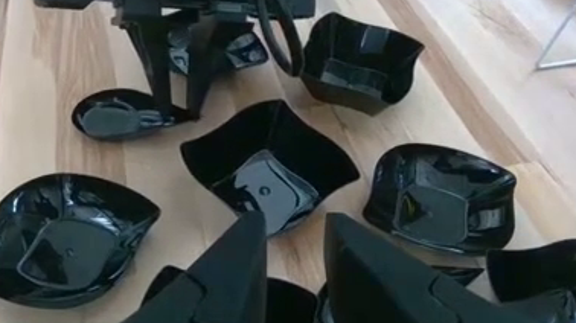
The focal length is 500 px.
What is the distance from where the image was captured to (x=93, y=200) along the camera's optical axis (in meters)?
0.291

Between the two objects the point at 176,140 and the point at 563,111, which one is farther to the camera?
the point at 563,111

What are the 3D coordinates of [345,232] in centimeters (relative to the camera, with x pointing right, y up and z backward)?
(1.1, -1.3, -9.5)

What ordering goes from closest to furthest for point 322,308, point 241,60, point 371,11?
point 322,308 → point 241,60 → point 371,11

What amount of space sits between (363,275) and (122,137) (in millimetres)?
299

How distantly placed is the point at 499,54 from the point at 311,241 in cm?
26.4

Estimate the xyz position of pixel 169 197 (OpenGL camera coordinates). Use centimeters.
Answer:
(-7.8, -2.3, -32.0)

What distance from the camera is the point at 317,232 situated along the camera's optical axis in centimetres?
31.7

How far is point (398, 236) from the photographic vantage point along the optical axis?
0.308 meters

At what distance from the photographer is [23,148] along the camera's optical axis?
332 mm

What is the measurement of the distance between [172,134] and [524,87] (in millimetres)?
292

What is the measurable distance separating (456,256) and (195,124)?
0.651ft

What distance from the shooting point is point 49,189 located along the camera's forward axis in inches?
11.41

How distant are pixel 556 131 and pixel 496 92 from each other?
0.054 meters

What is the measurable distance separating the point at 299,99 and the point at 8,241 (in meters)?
0.227

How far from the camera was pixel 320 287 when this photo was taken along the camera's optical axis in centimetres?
29.4

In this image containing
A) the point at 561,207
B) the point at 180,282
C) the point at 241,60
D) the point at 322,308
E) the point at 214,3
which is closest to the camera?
the point at 180,282

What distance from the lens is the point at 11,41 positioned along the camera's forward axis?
401 mm

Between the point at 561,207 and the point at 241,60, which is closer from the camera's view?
the point at 561,207

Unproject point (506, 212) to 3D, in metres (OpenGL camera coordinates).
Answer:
(0.137, -0.032, -0.323)

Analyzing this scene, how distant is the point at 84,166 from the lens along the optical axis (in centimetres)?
32.9

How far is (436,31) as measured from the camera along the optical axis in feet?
1.520
